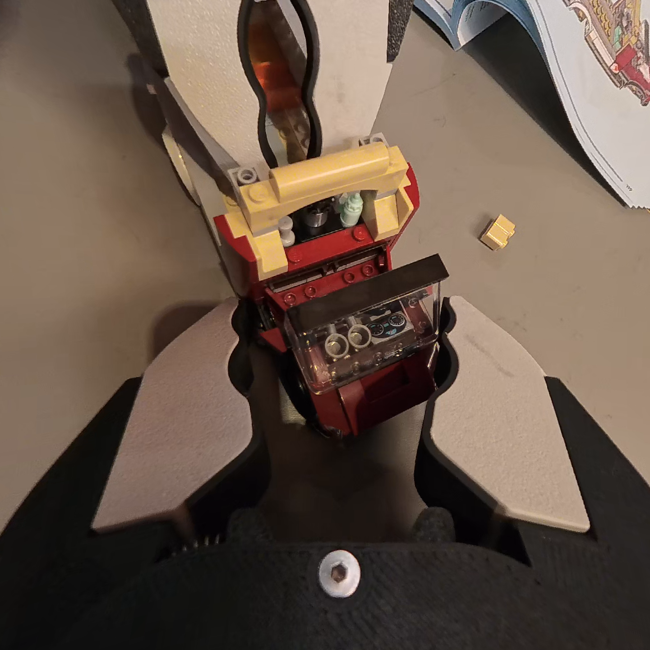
Say how far the windshield cab seen at column 364, row 335 is from the spot at pixel column 476, row 312.
3.6 centimeters.
Which is closer to where the photo was taken from, the open instruction booklet seen at column 570, row 30 or the windshield cab seen at column 364, row 335?
The windshield cab.
distance from the spot at pixel column 442, row 453 to the open instruction booklet seen at column 570, row 30?
24.5 centimeters.
